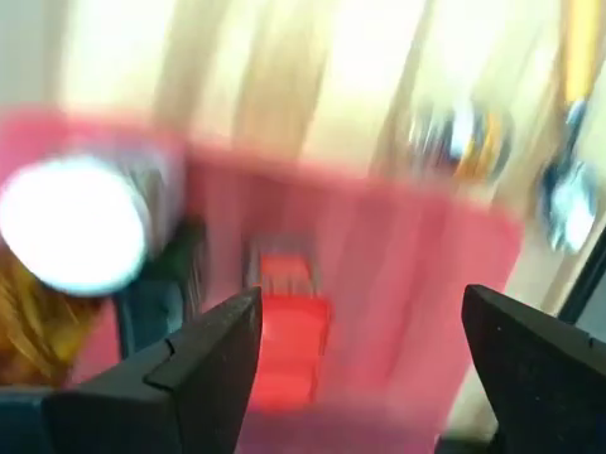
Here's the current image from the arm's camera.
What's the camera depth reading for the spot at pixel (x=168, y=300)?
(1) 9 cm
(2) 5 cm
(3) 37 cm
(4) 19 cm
4
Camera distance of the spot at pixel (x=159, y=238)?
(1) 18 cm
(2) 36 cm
1
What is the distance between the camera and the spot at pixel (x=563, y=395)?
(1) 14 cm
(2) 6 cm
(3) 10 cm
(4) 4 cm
2
